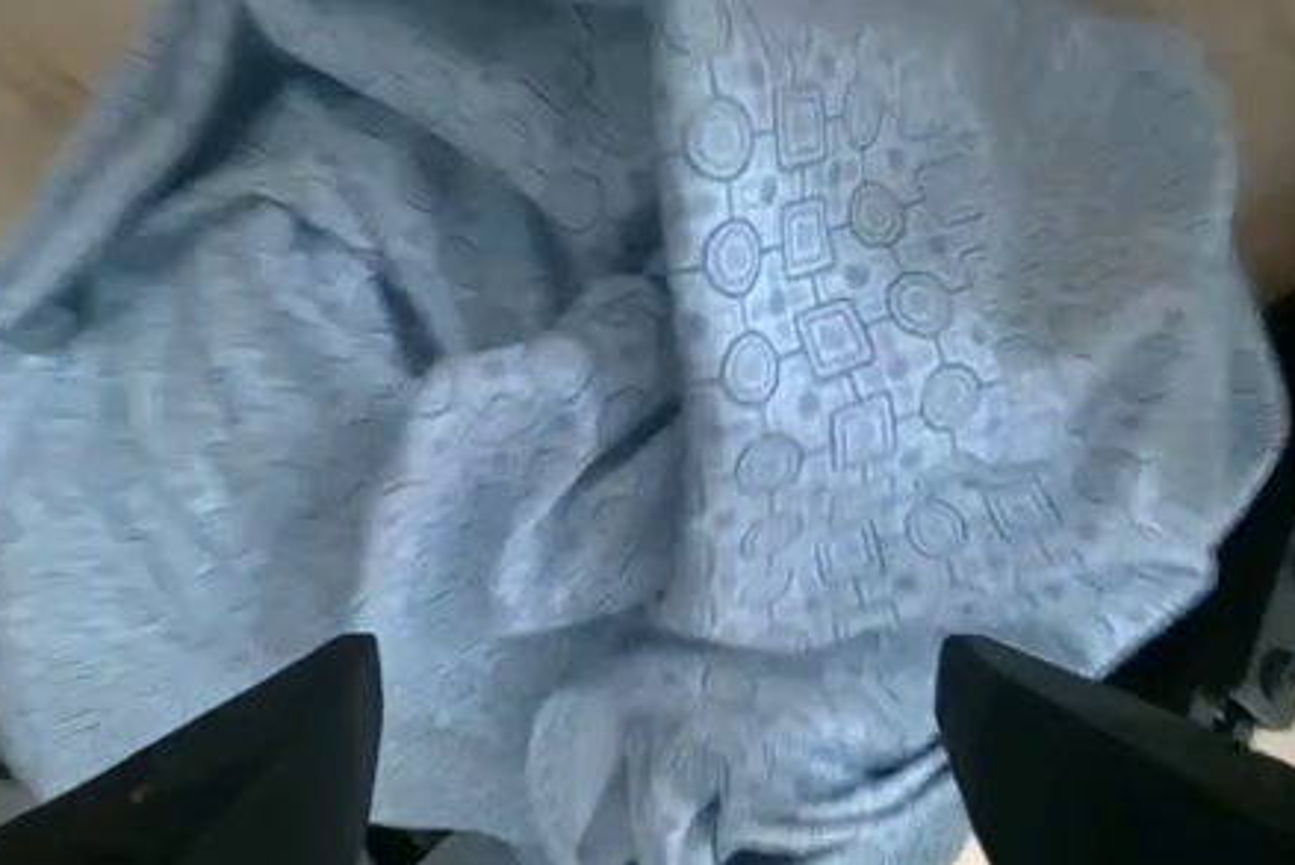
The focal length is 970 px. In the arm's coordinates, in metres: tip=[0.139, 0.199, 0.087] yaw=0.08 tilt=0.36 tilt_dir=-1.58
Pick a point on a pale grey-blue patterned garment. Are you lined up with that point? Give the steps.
Pale grey-blue patterned garment: at (662, 420)
Spot straight below the gripper: (667, 396)
Gap right in the picture ≈ 0.000 m
Gap up in the picture ≈ -0.004 m
Picture right, in the arm's axes = (cos(yaw), sin(yaw)) = (cos(0.08), sin(0.08)) = (0.997, 0.080)
Picture up, in the arm's axes = (-sin(yaw), cos(yaw)) = (-0.080, 0.997)
Move = gap right × picture right + gap up × picture up = 0.000 × (0.997, 0.080) + (-0.004) × (-0.080, 0.997) = (0.000, -0.004) m
Target = tip + move = (0.139, 0.199) + (0.000, -0.004) = (0.139, 0.195) m
Distance to move = √(0.000² + (-0.004)²) = 0.004 m
Lined up (within 0.02 m)? 0.004 < 0.02, so yes
